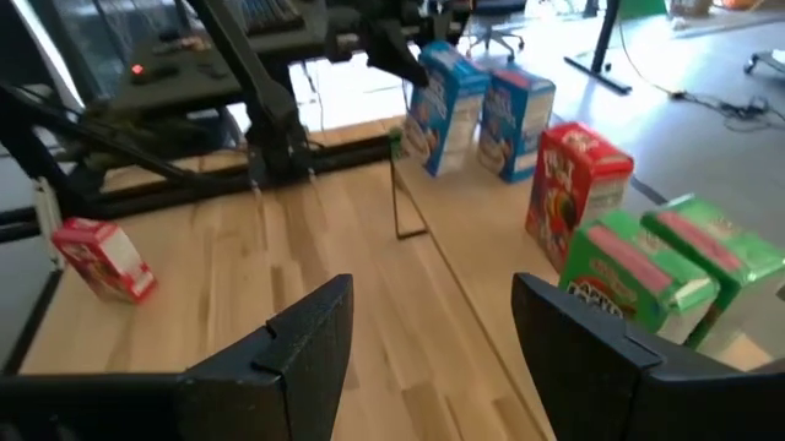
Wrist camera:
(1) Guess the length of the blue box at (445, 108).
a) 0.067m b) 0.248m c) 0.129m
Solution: c
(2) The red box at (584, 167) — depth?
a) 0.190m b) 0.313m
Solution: b
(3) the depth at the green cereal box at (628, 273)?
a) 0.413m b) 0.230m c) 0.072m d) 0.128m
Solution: b
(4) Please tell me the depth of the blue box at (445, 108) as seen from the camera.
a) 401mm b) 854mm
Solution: a
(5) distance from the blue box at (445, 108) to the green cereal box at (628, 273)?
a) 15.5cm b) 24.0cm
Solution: b
